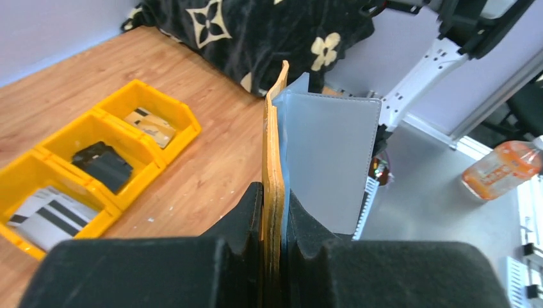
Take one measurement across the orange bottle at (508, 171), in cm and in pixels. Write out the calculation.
Real span ≈ 10.0 cm
Edges: (495, 147), (517, 185)
Span in the image = √((517 − 495)² + (185 − 147)²) = 44 px
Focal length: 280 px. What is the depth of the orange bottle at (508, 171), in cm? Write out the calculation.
Distance from the camera = focal length × real span / span in the image = 280 × 10.0 / 44 = 63.6 cm
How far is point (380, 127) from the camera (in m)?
0.602
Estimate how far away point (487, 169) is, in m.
0.681
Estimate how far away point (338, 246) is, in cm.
3.9
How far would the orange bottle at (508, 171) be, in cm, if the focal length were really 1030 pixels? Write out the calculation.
Distance from the camera = focal length × real span / span in the image = 1030 × 10.0 / 44 = 234.1 cm
